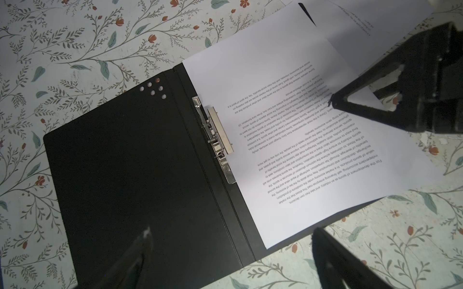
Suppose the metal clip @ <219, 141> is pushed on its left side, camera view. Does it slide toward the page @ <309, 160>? yes
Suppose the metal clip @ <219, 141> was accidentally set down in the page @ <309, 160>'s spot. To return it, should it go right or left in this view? left
